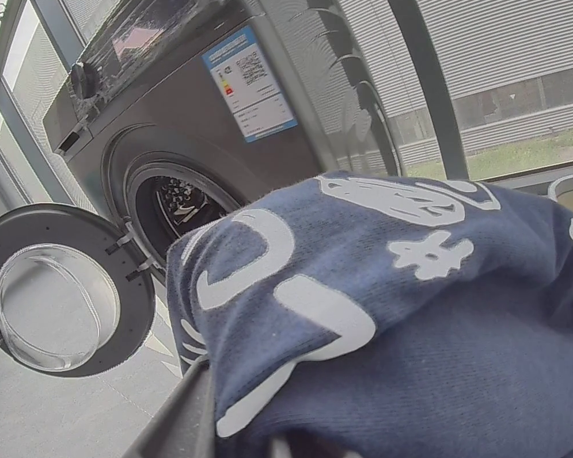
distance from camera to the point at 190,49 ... 27 cm.
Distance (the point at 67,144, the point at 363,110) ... 57 cm.
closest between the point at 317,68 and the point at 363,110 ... The point at 317,68.
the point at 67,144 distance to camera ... 50 cm.
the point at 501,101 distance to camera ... 78 cm.
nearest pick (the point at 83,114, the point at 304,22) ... The point at 304,22.
